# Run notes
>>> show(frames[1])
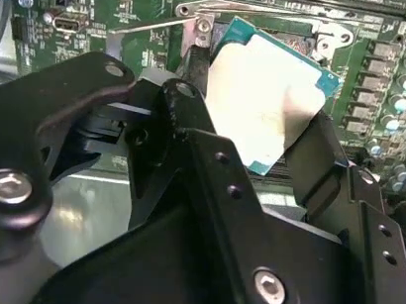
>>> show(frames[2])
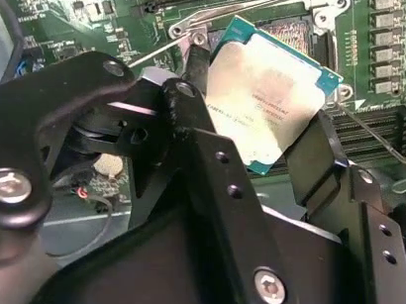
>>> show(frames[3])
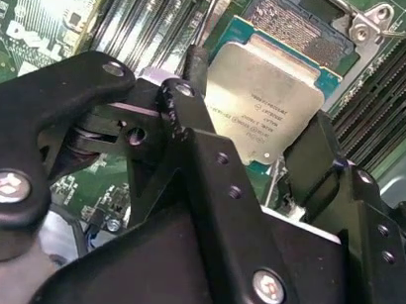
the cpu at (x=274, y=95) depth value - 14 cm
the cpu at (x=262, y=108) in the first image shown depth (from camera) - 15 cm
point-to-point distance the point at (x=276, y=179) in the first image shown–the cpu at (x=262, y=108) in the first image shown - 14 cm
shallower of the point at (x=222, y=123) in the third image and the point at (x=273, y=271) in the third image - the point at (x=273, y=271) in the third image
